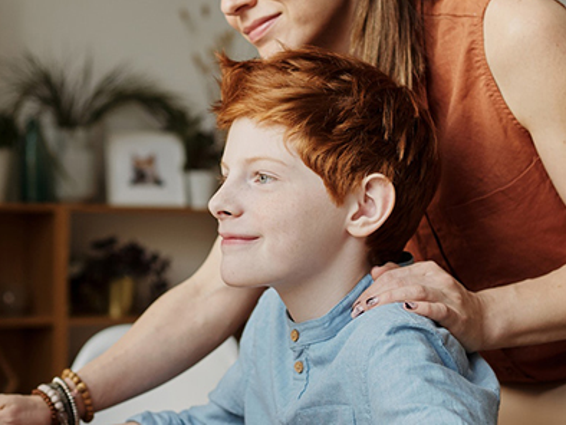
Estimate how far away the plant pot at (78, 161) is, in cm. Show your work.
Opposite edges: (74, 130), (78, 202)
True span ≈ 29.0 cm
Span in the image = sqrt((78 - 74)^2 + (202 - 130)^2) = 72 px
Focal length ≈ 1050 px
Distance = focal length * true span / span in the image = 1050 * 29.0 / 72 = 422.9 cm
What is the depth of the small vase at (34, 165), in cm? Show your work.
Opposite edges: (36, 118), (36, 202)
True span ≈ 32.3 cm
Span in the image = 202 - 118 = 84 px
Distance = focal length * true span / span in the image = 1050 * 32.3 / 84 = 403.8 cm
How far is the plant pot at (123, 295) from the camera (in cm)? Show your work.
Opposite edges: (122, 276), (120, 319)
True span ≈ 17.1 cm
Span in the image = sqrt((122 - 120)^2 + (319 - 276)^2) = 43 px
Distance = focal length * true span / span in the image = 1050 * 17.1 / 43 = 417.6 cm
